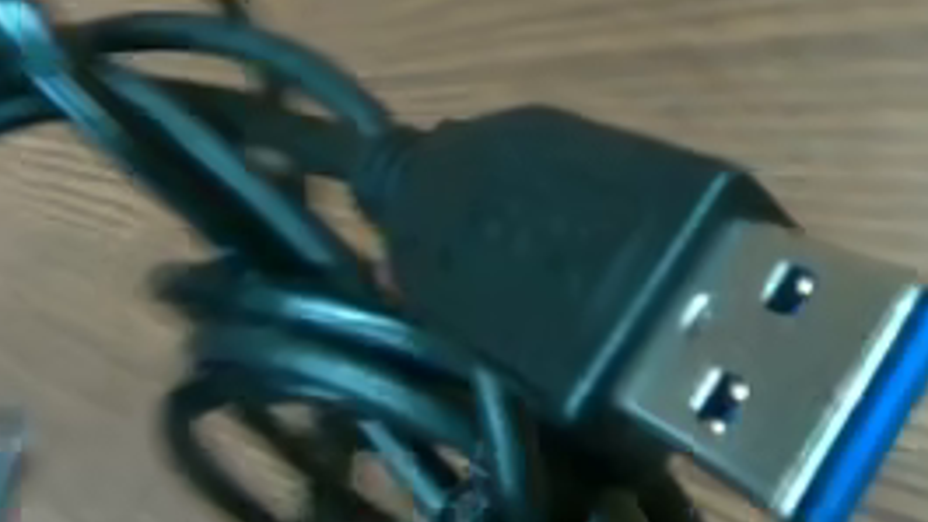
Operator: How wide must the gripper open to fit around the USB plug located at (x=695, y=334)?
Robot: Roughly 1.0 inches
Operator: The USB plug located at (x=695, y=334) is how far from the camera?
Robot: Roughly 3.4 inches
